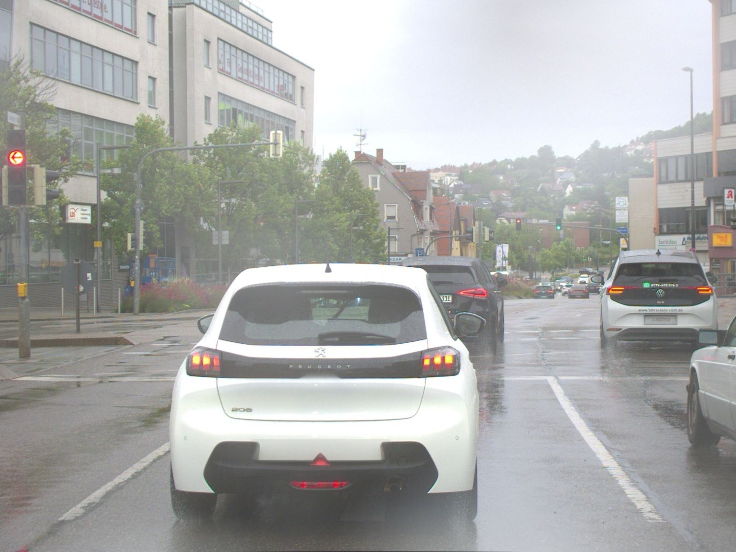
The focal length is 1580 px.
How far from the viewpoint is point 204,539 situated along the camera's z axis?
26.5 feet

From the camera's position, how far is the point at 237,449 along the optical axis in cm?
790

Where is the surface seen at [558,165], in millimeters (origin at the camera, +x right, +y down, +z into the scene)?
(966, -554, 7992)

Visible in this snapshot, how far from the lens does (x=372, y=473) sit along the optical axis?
7.95 metres

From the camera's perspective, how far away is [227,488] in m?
8.01

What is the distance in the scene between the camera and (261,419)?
8.02 m

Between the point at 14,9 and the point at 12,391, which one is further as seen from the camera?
the point at 14,9

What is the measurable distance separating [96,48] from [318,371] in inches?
2811

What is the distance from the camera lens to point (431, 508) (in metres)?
8.01

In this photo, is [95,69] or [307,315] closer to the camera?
[307,315]

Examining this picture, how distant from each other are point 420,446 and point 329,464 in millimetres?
467

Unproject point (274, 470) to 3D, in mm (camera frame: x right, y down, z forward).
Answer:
(-446, 924, 7531)

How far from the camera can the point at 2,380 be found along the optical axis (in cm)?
1818

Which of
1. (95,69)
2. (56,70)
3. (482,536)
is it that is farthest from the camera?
(95,69)

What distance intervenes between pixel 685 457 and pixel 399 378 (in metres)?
4.51

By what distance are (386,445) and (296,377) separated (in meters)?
0.57

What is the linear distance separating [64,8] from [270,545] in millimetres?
67498

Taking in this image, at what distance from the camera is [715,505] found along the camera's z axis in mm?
9666

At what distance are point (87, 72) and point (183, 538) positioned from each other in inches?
2741

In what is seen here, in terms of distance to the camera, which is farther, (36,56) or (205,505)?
(36,56)

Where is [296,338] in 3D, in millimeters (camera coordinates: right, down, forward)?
(-366, 315, 8043)

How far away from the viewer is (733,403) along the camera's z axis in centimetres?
1094

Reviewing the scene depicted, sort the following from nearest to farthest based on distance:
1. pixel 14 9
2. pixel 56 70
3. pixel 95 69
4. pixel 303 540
pixel 303 540 < pixel 56 70 < pixel 14 9 < pixel 95 69
